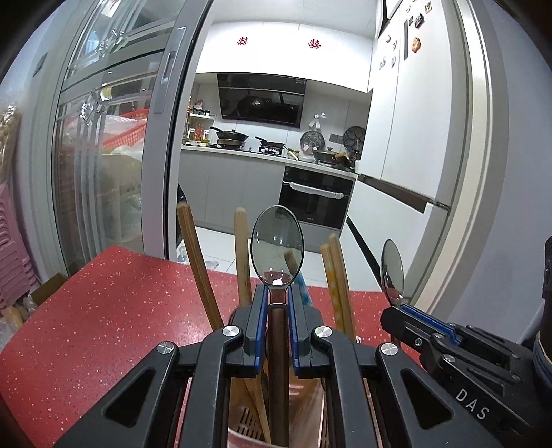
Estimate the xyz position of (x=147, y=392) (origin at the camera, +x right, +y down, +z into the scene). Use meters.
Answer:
(-0.041, 0.048, 0.043)

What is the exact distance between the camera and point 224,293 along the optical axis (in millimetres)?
393

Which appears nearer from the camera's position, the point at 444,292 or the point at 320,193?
the point at 444,292

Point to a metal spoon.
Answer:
(277,241)

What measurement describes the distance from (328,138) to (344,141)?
172 mm

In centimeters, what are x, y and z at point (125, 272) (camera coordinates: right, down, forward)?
(-32.7, 7.8, 36.5)

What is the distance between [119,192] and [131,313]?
0.428m

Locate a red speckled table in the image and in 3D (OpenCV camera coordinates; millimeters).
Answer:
(104, 310), at (-298, 128, 255)

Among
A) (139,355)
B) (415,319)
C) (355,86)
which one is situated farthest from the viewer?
(355,86)

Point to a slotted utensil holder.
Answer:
[245, 424]

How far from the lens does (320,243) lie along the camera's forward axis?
1.903 metres

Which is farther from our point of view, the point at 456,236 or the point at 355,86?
the point at 355,86

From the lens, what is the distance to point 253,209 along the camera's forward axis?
188.2 cm

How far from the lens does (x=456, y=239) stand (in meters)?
0.315

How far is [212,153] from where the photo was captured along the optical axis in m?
1.762

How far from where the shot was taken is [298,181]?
5.720ft

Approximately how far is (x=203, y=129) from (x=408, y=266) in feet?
7.740

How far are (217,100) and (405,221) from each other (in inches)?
91.33

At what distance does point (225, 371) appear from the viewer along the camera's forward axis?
6.2 centimetres

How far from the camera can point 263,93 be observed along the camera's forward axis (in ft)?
6.198

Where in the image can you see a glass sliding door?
(114, 155)
